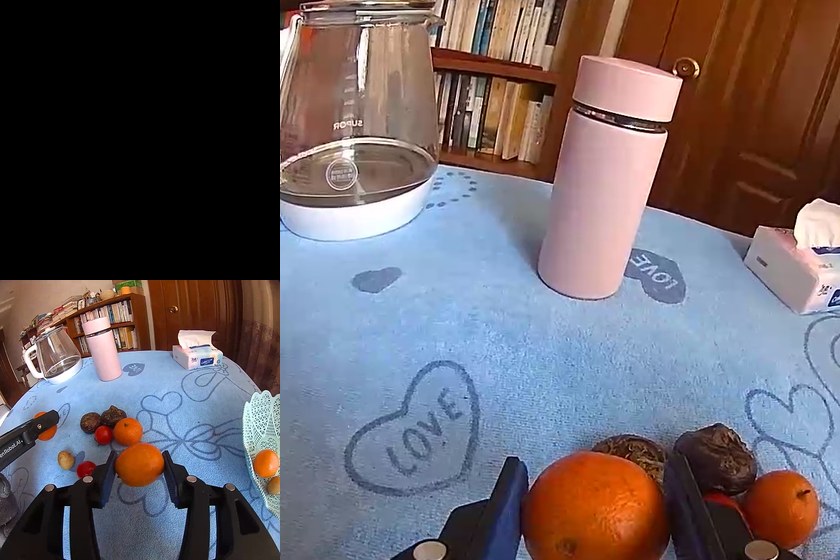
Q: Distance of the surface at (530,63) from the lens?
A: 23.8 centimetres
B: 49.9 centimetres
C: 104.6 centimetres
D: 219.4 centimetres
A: C
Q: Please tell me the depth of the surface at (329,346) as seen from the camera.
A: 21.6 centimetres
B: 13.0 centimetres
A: A
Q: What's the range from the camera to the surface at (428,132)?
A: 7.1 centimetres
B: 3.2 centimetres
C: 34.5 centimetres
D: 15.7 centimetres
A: C
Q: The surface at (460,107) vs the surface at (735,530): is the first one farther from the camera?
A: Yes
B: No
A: A
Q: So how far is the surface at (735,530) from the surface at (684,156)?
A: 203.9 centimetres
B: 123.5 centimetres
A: B
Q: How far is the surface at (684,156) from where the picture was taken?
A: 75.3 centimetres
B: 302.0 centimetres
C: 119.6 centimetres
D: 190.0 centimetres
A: C
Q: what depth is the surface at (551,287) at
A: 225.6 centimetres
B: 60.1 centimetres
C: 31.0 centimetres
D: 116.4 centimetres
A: C
